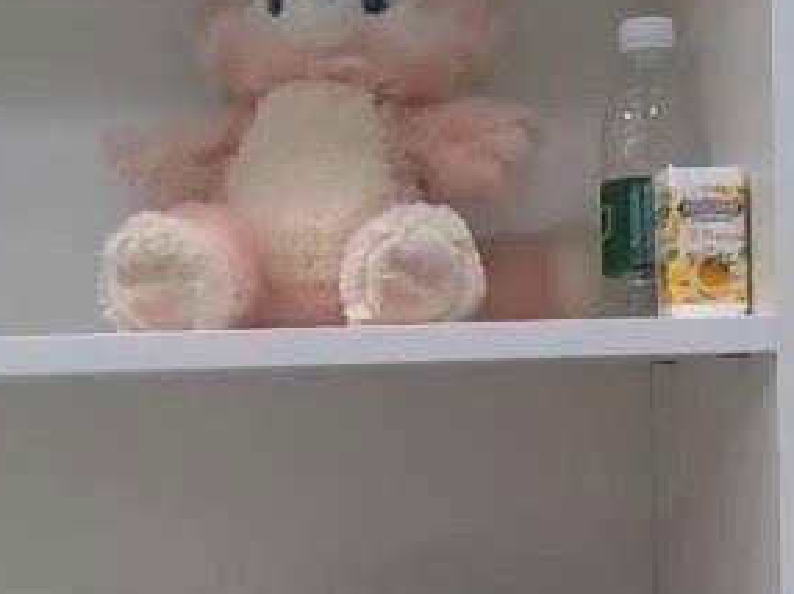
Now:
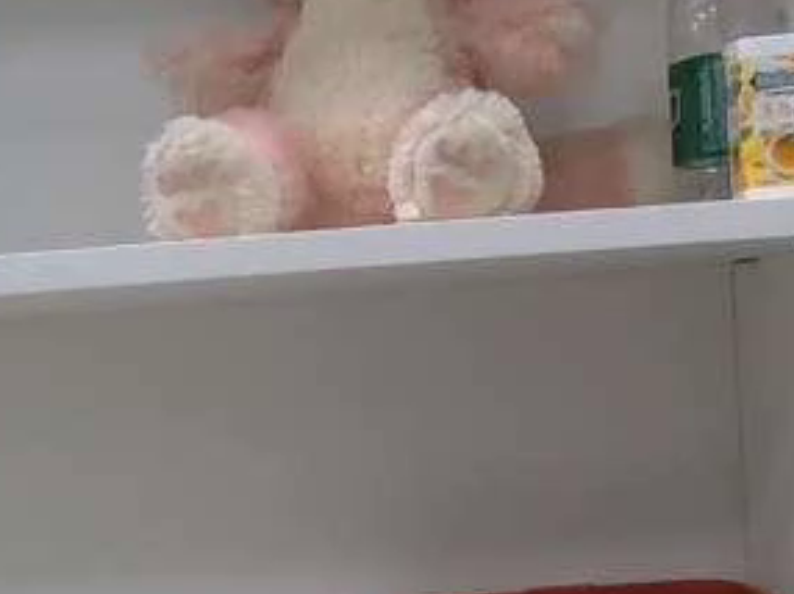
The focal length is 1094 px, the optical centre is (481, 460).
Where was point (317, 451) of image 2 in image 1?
[249, 527]
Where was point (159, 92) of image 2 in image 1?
[115, 179]
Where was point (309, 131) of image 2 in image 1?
[261, 226]
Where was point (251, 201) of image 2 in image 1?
[206, 294]
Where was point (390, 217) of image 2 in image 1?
[340, 316]
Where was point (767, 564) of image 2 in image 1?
out of view
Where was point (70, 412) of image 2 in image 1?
[2, 481]
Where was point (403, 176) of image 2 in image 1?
[355, 279]
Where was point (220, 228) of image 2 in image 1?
[176, 319]
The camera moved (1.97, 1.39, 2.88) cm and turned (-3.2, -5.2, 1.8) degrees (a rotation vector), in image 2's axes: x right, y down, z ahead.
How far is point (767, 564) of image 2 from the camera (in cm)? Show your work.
Same point in image 1: out of view, so can't triangulate
Estimated depth ~ 70.0 cm
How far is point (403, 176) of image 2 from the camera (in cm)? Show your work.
Same point in image 1: (355, 279)
Lens distortion: small
Corrected for the turn = (355, 279) rotated by (3.2, 5.2, -1.8) degrees = (447, 219)
Disparity in x = 447 - 403 = 44 px
Pixels from centre = 447 - 481 = -34 px
Depth = (focal length * move right - pixels from centre * move ahead) / disparity = (1094 * 1.97 - (-34) * 2.88) / 44 = (2155.18 - (-97.92)) / 44 = 2253.1 / 44 = 51.2 cm
